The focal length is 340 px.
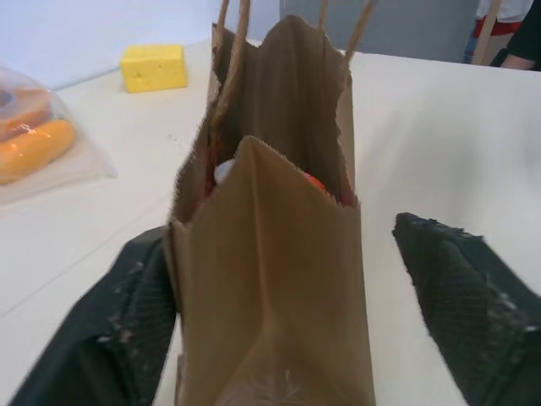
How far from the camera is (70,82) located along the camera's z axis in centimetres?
56.5

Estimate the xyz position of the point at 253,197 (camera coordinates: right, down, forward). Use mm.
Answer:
(-5, -2, 93)

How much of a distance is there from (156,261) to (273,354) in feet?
0.248

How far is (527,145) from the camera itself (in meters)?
0.369

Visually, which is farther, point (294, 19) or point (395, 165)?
point (395, 165)

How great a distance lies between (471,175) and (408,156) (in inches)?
2.47

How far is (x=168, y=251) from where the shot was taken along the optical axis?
70mm

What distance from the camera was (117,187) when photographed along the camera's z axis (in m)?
0.331

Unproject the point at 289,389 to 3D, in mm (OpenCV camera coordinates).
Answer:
(7, 71, 126)

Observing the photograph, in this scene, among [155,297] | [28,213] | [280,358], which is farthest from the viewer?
[28,213]

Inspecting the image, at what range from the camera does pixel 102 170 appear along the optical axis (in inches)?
14.00

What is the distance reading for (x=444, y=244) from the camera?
0.075m

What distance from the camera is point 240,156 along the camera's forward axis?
86 millimetres

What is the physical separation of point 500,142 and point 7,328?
487 millimetres

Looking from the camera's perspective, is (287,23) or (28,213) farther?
(28,213)

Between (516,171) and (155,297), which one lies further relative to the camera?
(516,171)

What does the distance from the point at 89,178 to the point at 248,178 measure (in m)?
0.314

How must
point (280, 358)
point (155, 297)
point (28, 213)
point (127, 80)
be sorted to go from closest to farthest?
1. point (155, 297)
2. point (280, 358)
3. point (28, 213)
4. point (127, 80)

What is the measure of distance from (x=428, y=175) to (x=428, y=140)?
2.80 inches

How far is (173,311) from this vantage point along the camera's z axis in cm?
7.3

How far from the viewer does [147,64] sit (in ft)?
1.674

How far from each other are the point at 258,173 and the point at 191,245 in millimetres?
30

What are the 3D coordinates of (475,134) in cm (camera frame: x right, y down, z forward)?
(24.3, -8.4, 39.1)
